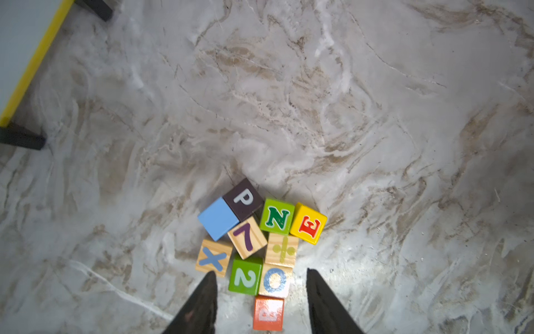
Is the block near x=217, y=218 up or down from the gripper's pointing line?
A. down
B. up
A
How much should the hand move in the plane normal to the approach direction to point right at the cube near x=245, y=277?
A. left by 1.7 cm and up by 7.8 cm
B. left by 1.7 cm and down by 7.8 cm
B
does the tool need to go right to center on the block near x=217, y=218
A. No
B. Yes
A
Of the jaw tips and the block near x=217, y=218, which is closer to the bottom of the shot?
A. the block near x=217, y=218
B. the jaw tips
B
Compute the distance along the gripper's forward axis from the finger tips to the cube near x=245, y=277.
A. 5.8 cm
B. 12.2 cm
A
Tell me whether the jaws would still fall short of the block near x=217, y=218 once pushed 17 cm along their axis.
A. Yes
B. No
B
